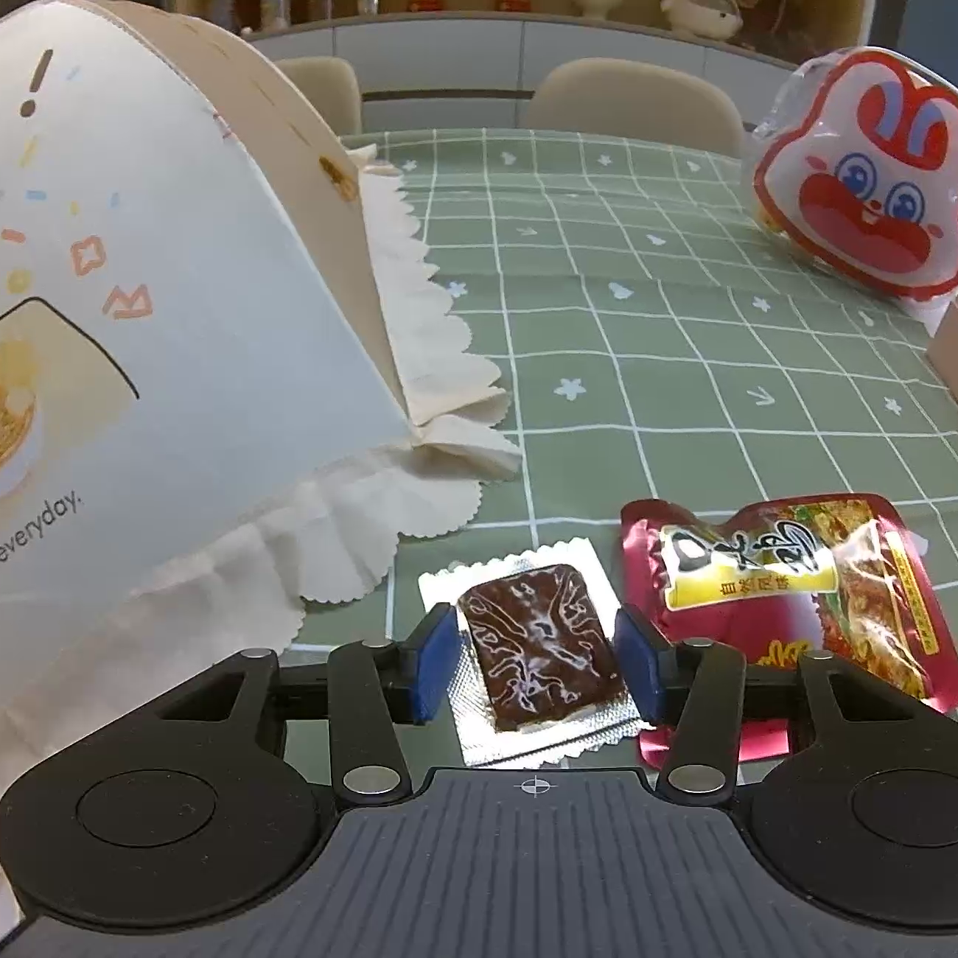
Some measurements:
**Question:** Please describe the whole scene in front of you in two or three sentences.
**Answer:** My gripper's blue-tipped fingers are on either side of a small packet with a dark brown, glossy front and silvery edges, next to a red food pouch. A large white and tan printed item with scalloped edges stands on the left, and a plastic-wrapped package with a cartoon rabbit face sits at the far right. Behind the table are pale rounded chairs and a light-coloured cabinet.

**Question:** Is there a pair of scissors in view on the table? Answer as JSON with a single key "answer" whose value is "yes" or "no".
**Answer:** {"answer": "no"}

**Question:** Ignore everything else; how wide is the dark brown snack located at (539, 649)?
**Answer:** About 0.039 m, judging by the image.

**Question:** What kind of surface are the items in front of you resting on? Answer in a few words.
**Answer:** A table with a green checked tablecloth

